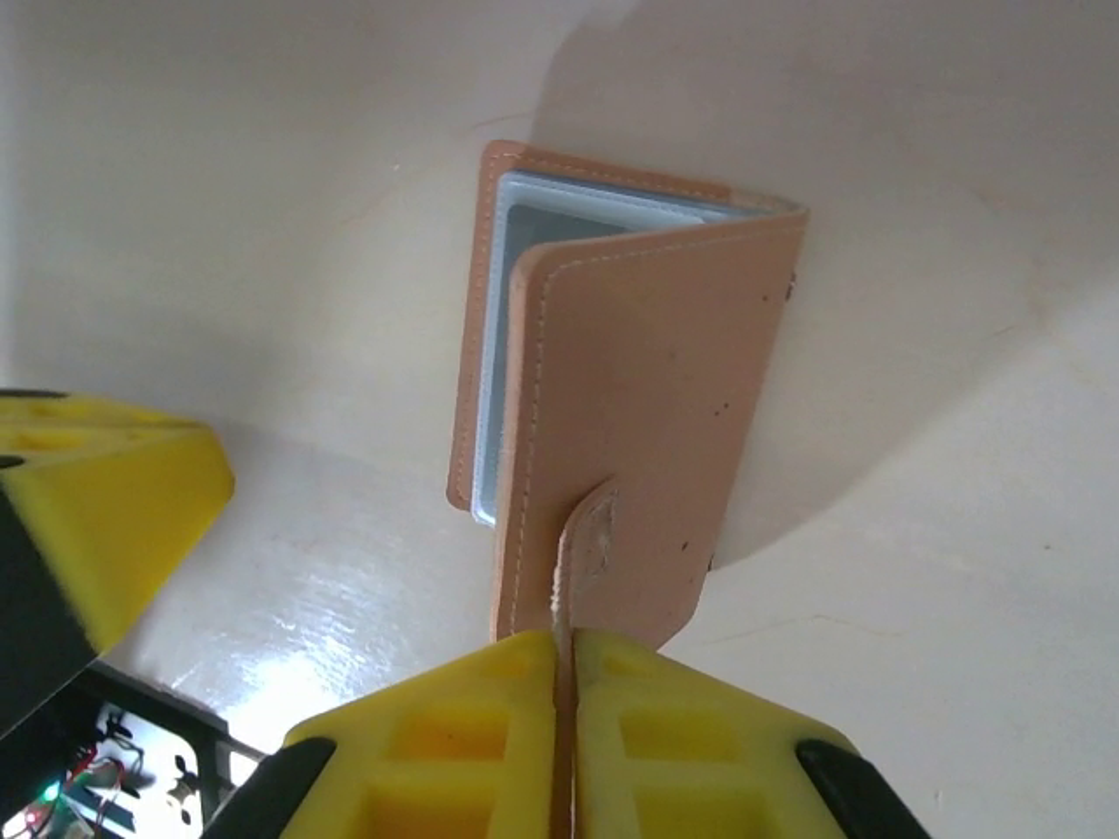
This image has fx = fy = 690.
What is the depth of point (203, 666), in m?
0.282
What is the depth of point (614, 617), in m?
0.136
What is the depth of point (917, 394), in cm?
15.4
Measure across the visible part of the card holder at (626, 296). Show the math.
True span ≈ 7.8 cm
Edge pixels: (459, 380), (744, 438)
Span in pixels = √((744 − 459)² + (438 − 380)²) = 291 px
